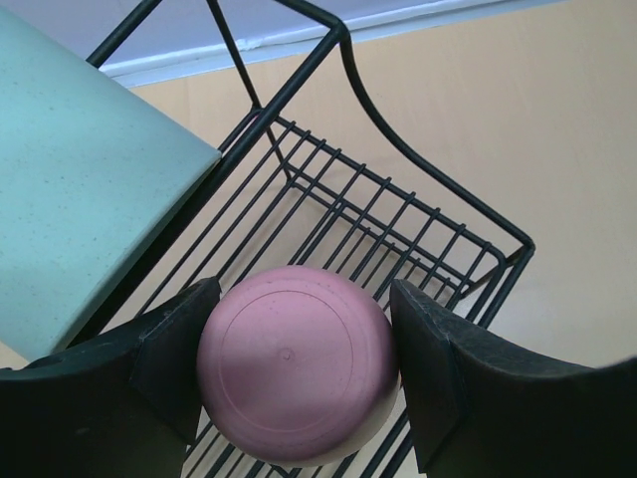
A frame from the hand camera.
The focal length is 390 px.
In camera coordinates, pixel (164, 175) has a depth of 10 centimetres.
Looking at pixel (573, 324) and the smaller pink cup at (294, 382), the camera sits closer to the smaller pink cup at (294, 382).
The scene depth at pixel (480, 427) is 7 centimetres.
Seen from the camera, of pixel (454, 149) and pixel (75, 267) the further one is pixel (454, 149).
Pixel (271, 258) lies at roughly 38 centimetres from the camera.
Looking through the camera, pixel (575, 334) is about 33 centimetres away.
